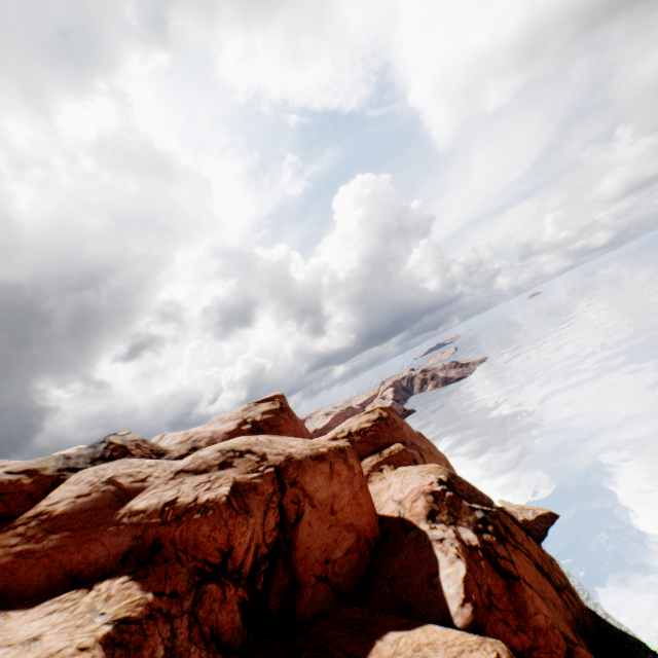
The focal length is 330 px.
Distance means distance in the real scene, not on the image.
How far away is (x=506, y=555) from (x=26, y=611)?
85.4 ft

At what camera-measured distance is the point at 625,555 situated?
100ft

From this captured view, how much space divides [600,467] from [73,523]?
5656 centimetres

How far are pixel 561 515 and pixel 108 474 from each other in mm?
47142

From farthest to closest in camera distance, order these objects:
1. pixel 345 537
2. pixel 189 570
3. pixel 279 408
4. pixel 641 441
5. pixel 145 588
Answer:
pixel 641 441, pixel 279 408, pixel 345 537, pixel 189 570, pixel 145 588

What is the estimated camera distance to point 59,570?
1606 cm

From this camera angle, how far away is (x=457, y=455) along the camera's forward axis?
68438 millimetres

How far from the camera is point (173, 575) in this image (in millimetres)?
16203

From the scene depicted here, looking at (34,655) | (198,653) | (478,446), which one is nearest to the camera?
(34,655)

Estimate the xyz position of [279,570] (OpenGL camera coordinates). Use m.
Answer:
(-3.07, -14.84, -20.25)

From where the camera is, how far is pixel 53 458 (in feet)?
73.8

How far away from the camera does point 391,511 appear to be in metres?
27.1

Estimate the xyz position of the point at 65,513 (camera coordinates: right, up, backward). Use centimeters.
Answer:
(-1463, -1024, -1825)

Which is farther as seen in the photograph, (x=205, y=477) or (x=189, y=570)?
(x=205, y=477)

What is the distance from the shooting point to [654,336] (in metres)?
76.6

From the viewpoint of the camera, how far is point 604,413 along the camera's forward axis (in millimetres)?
55688

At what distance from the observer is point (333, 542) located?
890 inches

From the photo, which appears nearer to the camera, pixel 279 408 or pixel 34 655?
pixel 34 655

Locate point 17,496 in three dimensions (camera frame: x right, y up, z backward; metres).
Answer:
(-18.26, -9.81, -19.31)

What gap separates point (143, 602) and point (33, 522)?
8491 millimetres

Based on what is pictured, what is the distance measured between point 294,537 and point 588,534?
3342 centimetres

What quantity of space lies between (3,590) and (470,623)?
74.3 ft
